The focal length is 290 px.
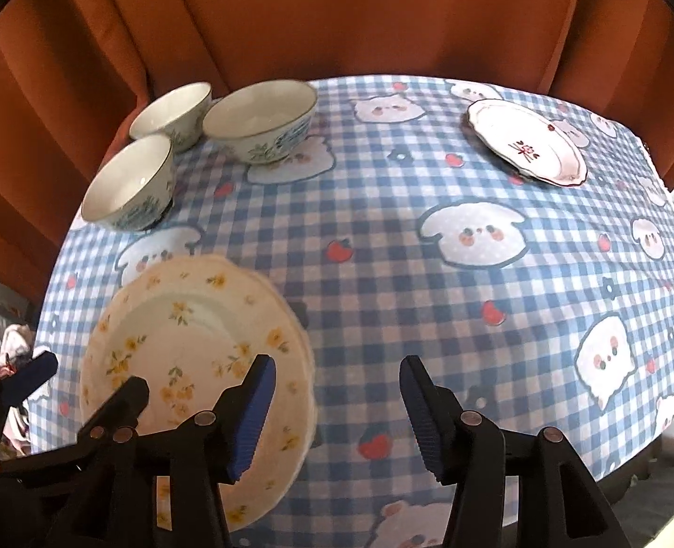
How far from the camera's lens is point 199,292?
0.190 metres

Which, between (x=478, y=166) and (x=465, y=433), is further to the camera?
(x=478, y=166)

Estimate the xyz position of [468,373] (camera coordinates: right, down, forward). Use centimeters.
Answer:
(9.9, 7.4, 19.3)

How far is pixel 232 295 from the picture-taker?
0.612 feet

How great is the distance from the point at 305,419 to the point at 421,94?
44.9 cm

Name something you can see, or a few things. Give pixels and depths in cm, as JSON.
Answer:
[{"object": "blue checked tablecloth", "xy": [433, 258], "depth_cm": 24.0}]

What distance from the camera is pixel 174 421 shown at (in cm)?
17.4

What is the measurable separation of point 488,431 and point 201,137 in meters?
0.447

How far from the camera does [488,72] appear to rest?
0.369 metres

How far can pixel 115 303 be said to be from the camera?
0.194 metres

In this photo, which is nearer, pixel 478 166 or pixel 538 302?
pixel 538 302

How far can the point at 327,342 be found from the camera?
21.2cm

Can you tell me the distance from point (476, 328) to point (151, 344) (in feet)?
0.865

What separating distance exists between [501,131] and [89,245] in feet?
1.891

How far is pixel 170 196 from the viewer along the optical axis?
0.262 metres

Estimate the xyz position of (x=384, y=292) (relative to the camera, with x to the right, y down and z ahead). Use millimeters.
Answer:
(37, 14, 228)

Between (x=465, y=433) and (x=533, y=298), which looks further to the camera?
(x=533, y=298)

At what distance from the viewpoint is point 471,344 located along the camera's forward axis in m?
0.203
